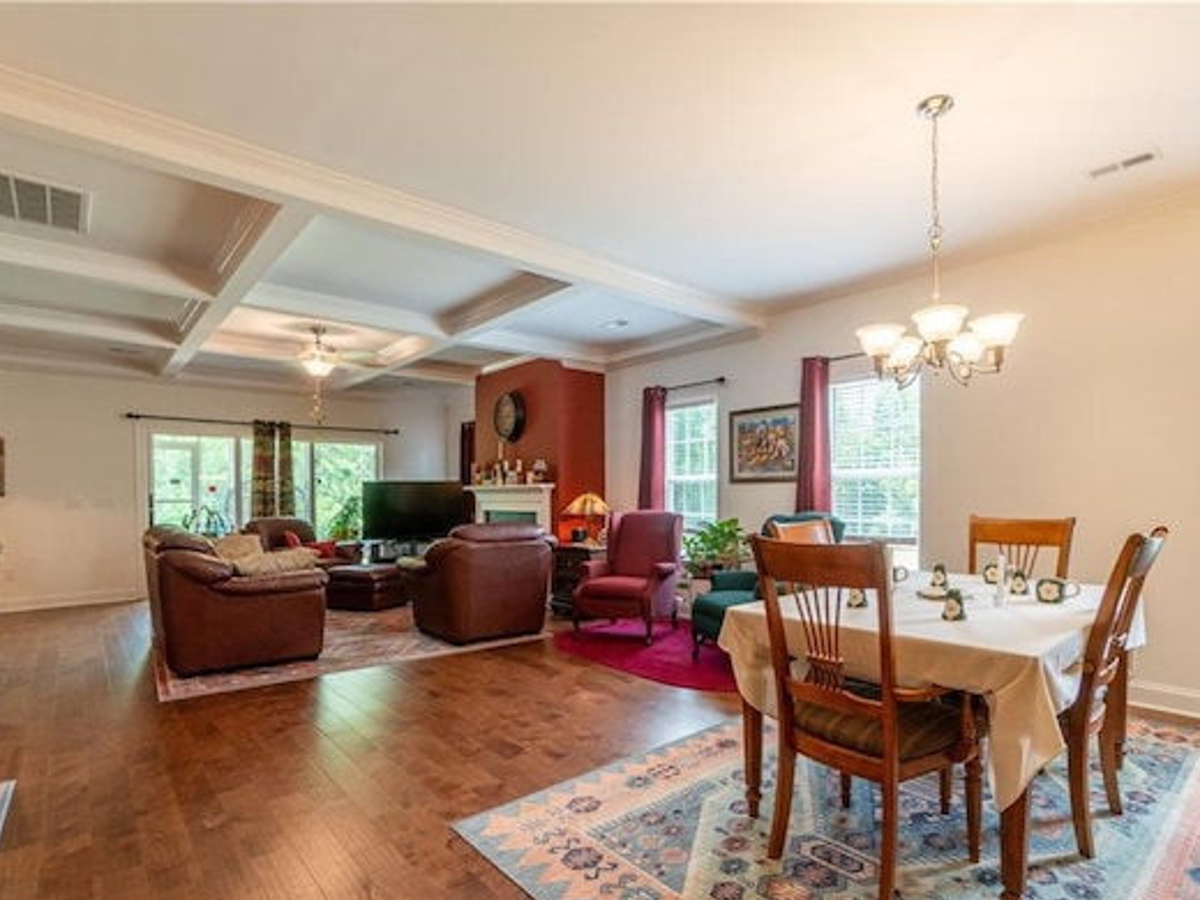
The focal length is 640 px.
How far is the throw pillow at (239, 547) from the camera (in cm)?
491.0
